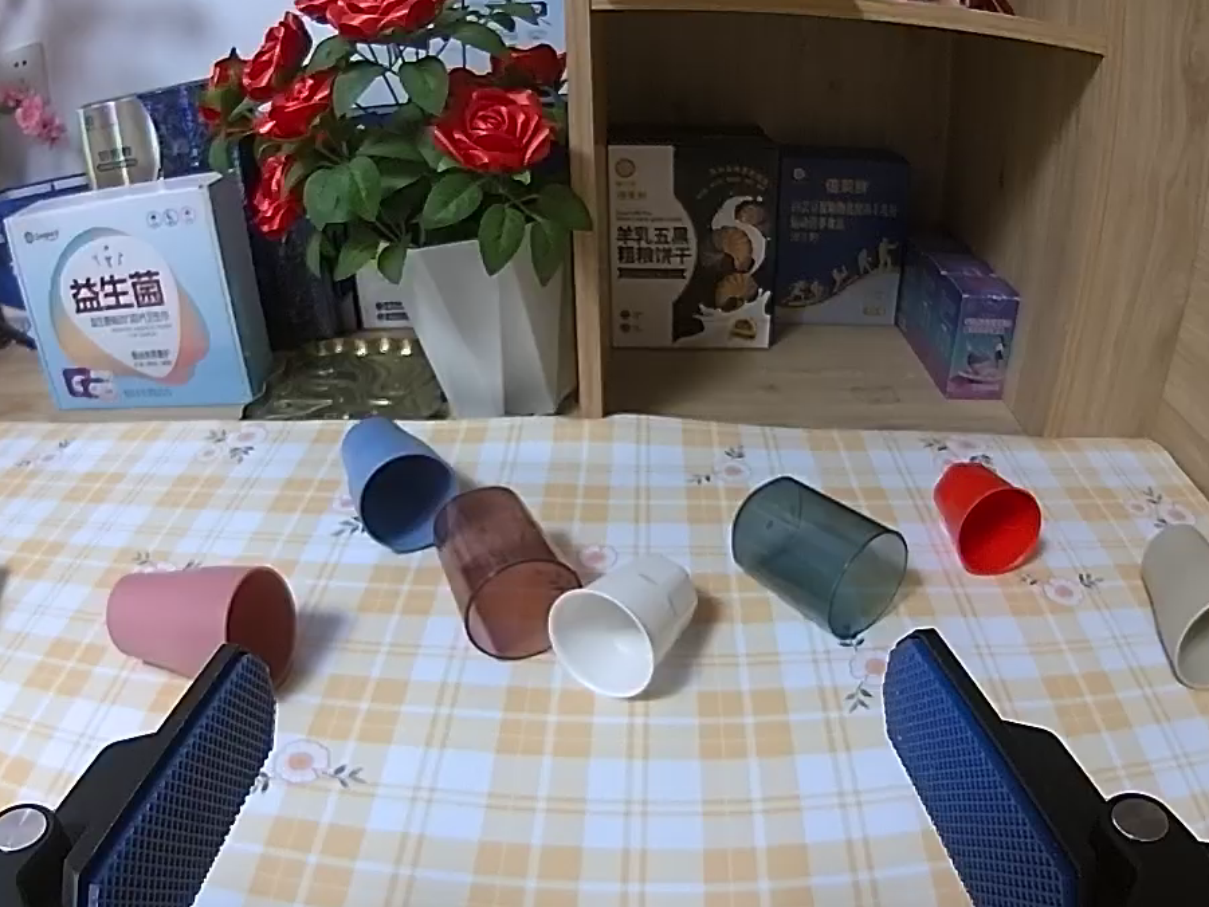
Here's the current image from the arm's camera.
### If something is placed just left of the pink cup at (164,619) in the picture, is it on the side of the pink cup at (164,619) that faces the brown cup at (506,576)?
no

### To grab the brown cup at (506,576) from the side while staying clear of the pink cup at (164,619), approach from its right or left side, camera's view?
right

